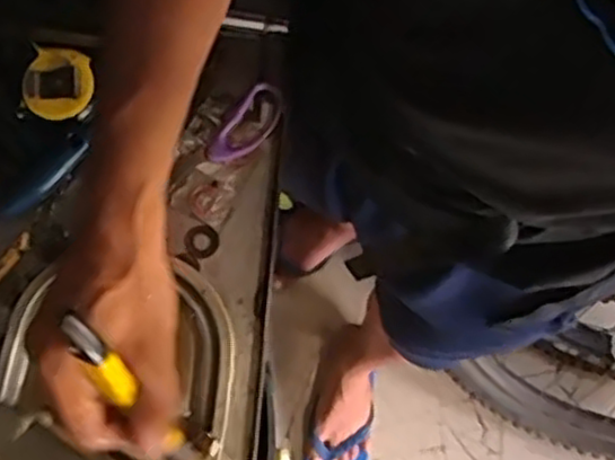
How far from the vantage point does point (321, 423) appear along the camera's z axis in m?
1.339

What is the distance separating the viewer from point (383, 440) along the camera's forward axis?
4.635 ft

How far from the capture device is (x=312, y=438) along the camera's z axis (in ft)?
4.528

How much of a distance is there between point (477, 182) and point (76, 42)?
0.962ft

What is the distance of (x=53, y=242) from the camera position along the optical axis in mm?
561

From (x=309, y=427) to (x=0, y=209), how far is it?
0.963 metres

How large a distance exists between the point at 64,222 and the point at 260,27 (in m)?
0.204

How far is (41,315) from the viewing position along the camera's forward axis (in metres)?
0.422

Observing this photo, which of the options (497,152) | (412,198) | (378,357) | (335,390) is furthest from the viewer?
(335,390)

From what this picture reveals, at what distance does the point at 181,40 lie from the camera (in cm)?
43.3

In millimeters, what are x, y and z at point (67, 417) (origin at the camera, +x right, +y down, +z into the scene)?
(-128, 100, 415)

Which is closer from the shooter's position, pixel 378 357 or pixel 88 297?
pixel 88 297

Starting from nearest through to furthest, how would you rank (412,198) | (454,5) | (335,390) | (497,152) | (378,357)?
1. (454,5)
2. (497,152)
3. (412,198)
4. (378,357)
5. (335,390)

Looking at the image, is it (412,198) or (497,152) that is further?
(412,198)

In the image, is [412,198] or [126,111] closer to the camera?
[126,111]

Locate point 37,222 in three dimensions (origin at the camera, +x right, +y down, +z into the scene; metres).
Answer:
(-0.196, -0.005, 0.554)

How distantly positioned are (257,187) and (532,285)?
0.204 m

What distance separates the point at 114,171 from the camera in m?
0.426

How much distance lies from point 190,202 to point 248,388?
138 mm

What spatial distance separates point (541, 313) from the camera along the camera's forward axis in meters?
0.658

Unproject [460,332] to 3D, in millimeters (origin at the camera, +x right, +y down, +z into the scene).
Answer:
(141, 94, 753)

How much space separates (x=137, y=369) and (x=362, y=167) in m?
0.237

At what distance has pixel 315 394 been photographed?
55.47 inches
